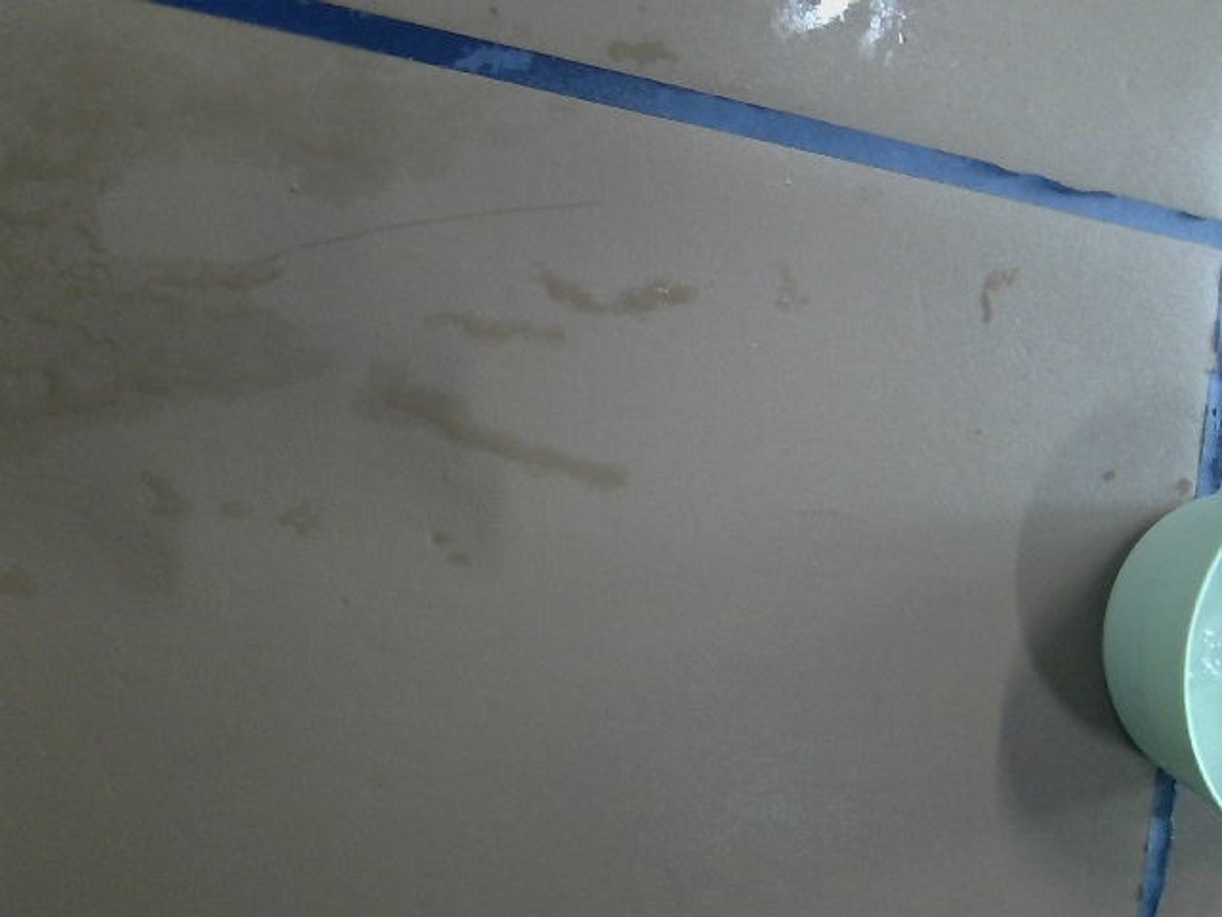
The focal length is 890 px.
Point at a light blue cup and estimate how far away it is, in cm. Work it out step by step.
Location: (1165, 606)
Opposite edges: (1162, 520), (1162, 767)
Apparent size = 767 - 520 = 247 px
Real size ~ 7.8 cm
Depth = focal length * real size / apparent size = 890 * 7.8 / 247 = 28.1 cm
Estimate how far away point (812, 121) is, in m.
0.268
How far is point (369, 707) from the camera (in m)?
0.243
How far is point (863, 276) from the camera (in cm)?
27.4
